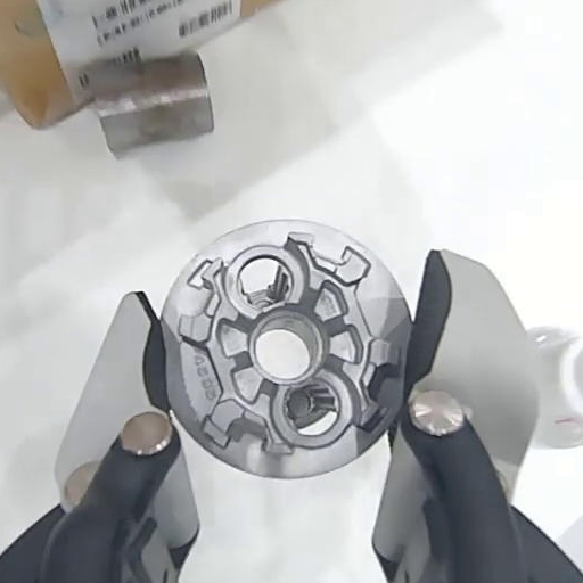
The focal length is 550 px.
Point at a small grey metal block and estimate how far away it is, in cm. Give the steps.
Position in the image: (154, 99)
Edges: (96, 113), (208, 86)
Size in pixels = √((208 − 96)² + (113 − 86)²) = 115 px
Physical size ≈ 5.1 cm
Depth = focal length × physical size ÷ size in pixels = 550 × 5.1 ÷ 115 = 24.4 cm
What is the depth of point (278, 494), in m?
0.244
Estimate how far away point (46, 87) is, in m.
0.247
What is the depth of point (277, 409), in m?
0.113
